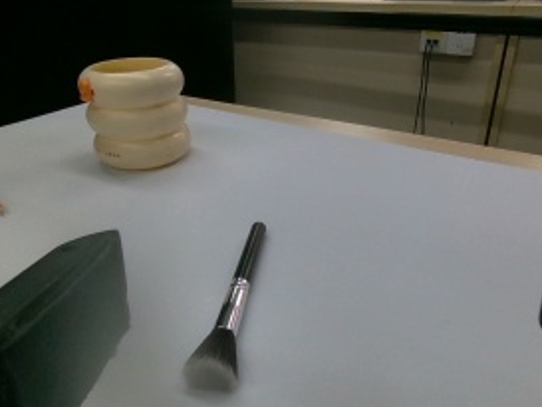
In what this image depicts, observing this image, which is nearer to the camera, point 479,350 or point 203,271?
point 479,350

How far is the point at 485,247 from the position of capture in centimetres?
30.3

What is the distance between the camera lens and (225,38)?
1530 millimetres

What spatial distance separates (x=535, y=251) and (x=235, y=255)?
8.45 inches

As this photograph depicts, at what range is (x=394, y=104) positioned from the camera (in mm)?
1557

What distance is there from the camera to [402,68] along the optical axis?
4.893 feet

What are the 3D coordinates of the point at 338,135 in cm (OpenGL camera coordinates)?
(8.3, 8.2, -52.6)

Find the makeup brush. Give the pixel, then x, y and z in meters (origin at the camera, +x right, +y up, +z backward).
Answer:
(229, 308), at (-0.024, -0.061, -0.251)

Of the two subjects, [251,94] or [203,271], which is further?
[251,94]

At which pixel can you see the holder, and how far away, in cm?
(134, 114), 42.4 cm

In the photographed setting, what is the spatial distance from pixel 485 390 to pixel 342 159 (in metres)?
0.29

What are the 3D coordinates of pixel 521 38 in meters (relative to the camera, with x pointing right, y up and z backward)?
(0.768, 0.506, -1.288)

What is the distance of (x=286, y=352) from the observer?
230mm

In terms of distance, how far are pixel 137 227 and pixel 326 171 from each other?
0.618ft

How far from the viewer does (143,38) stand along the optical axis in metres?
1.26

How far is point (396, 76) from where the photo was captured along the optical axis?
1.51m

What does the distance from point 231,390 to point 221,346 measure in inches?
0.85

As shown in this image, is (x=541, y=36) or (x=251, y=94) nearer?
(x=541, y=36)

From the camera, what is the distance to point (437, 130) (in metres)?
1.51
